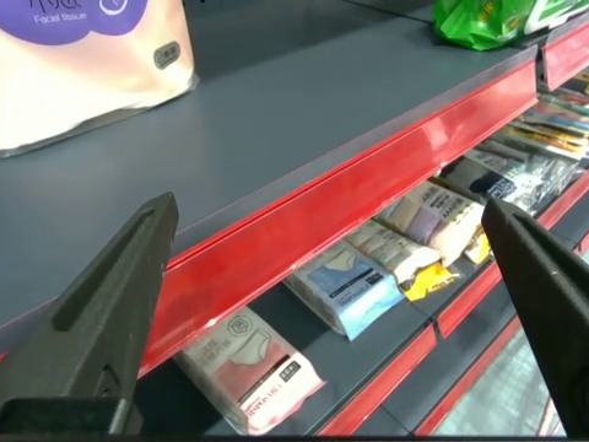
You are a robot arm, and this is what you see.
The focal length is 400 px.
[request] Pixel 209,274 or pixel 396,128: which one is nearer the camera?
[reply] pixel 209,274
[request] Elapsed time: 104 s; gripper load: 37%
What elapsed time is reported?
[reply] 104 s
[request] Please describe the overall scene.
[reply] The photo shows dark grey store shelves with red front edges, viewed at a tilt between two black gripper fingers. A pack of facial tissue and a green package rest on the upper shelf, while a row of packaged goods lies on the shelf below. A light grey floor is visible at the lower right.
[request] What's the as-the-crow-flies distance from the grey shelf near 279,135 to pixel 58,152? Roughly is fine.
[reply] 140 millimetres
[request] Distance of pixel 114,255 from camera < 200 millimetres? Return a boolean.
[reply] true
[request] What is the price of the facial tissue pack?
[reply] The price of the tissue pack cannot be determined from this photo.
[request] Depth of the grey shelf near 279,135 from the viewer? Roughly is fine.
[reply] 255 millimetres
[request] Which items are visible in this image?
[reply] Shelves, packaged goods, a tissue pack, gripper fingers
